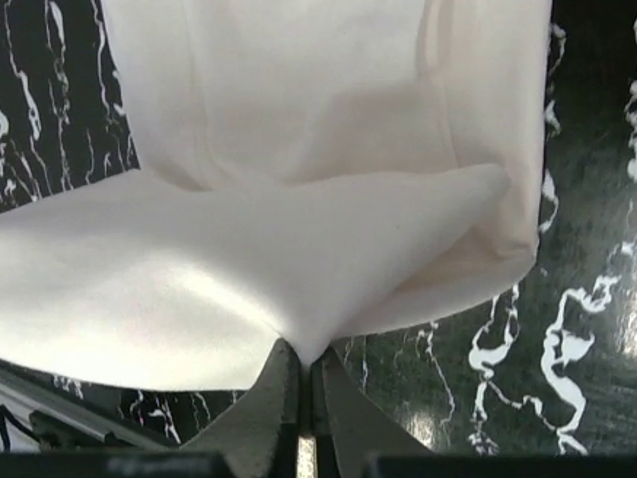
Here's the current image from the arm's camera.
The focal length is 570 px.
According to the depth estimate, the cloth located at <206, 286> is seven inches from the camera.
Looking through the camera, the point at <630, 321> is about eleven inches away.
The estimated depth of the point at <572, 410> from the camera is twelve inches.
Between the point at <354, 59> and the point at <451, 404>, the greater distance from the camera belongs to the point at <451, 404>.
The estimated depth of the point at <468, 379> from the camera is thirteen inches.
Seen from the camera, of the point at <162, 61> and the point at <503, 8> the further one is the point at <162, 61>.
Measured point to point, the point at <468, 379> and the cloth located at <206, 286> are eight inches apart.
